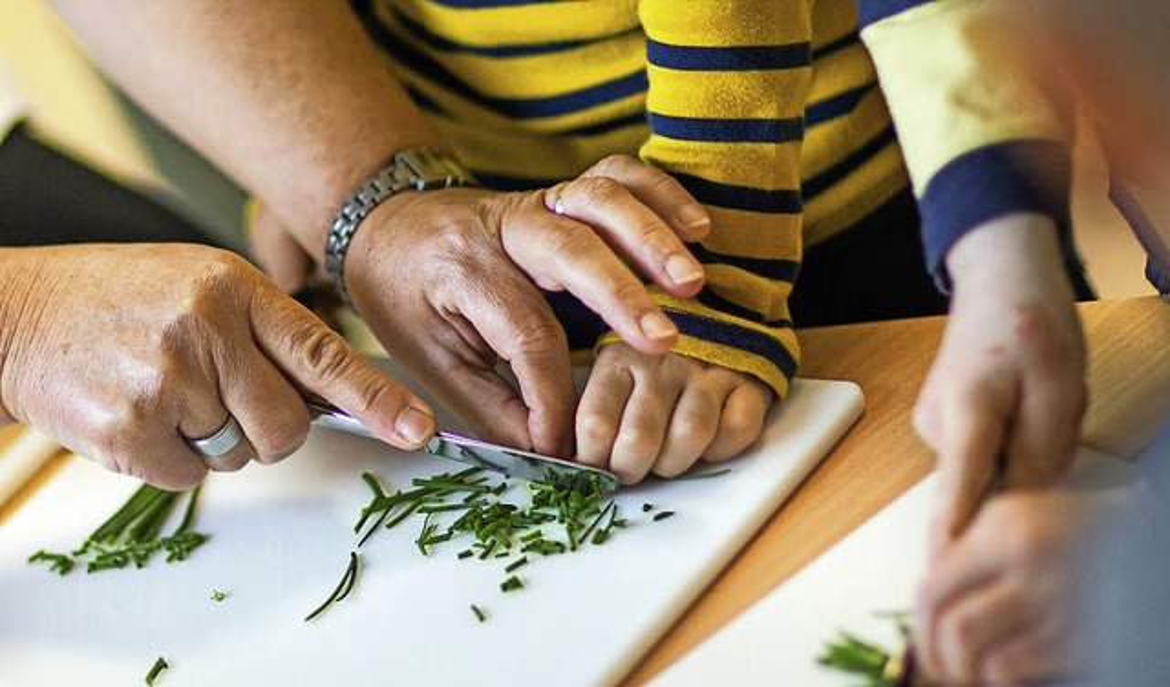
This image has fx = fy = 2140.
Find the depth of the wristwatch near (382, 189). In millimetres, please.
Somewhere near 958 millimetres.

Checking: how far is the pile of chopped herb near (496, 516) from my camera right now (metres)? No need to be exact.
Roughly 0.81 metres.

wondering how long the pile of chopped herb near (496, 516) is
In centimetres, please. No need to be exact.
10 centimetres.

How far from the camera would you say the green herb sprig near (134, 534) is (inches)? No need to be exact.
That's 35 inches.

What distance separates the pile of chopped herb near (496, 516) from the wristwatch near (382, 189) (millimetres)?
Roughly 210 millimetres.

